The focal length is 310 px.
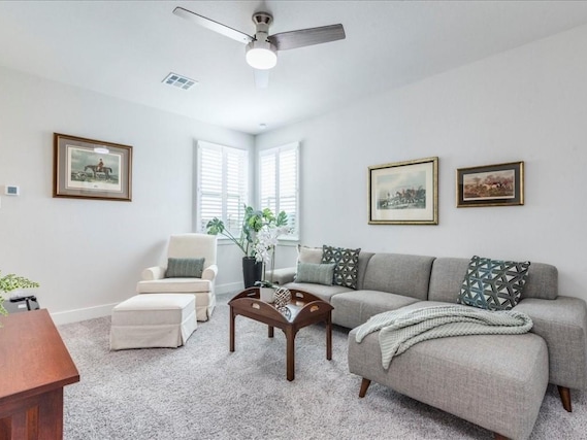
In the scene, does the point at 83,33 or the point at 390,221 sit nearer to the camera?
the point at 83,33

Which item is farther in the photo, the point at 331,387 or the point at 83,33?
the point at 83,33

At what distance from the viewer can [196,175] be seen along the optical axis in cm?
483

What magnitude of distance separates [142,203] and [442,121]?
12.8 ft

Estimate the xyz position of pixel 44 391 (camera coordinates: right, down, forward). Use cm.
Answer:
(-84, 58, 105)

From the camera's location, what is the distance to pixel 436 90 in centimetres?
342

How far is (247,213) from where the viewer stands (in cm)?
502

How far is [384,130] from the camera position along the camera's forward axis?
389 centimetres

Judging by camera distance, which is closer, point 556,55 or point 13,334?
point 13,334

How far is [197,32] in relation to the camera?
103 inches

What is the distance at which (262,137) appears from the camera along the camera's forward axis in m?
5.51

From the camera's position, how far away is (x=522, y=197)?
286cm

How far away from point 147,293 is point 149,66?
242 centimetres

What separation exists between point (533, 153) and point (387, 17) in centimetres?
178

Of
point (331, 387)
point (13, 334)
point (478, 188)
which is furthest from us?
point (478, 188)

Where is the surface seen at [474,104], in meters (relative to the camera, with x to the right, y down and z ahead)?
(1.83, -1.17, 3.17)

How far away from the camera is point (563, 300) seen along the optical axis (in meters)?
2.46

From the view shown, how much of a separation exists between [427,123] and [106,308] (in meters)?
4.47

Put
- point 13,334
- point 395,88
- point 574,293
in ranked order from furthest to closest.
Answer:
1. point 395,88
2. point 574,293
3. point 13,334

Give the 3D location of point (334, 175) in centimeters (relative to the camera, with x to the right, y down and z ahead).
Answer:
(58, -63, 444)

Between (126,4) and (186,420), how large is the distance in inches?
113

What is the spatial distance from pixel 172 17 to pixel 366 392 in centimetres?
313

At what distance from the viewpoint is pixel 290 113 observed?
4574 mm
